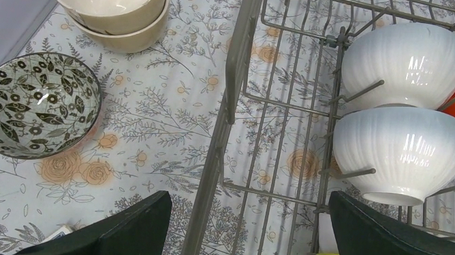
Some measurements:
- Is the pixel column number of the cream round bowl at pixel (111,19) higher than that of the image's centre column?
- No.
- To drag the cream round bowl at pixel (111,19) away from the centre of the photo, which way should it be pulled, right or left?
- Left.
